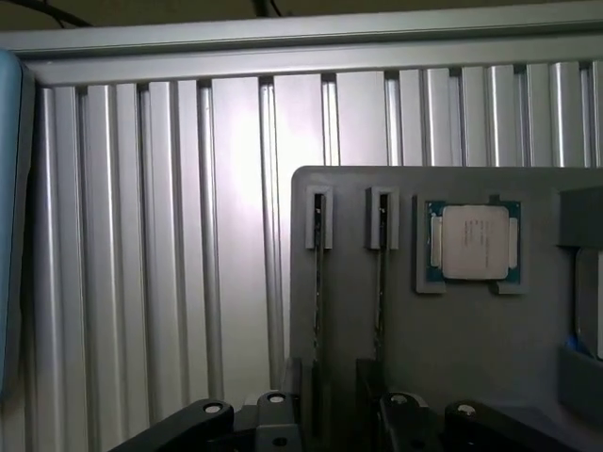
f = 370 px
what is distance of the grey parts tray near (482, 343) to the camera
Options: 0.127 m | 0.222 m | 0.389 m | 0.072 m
0.222 m
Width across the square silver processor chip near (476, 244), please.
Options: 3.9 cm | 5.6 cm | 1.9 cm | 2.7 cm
3.9 cm
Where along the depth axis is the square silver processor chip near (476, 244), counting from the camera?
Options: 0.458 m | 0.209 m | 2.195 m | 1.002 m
0.209 m
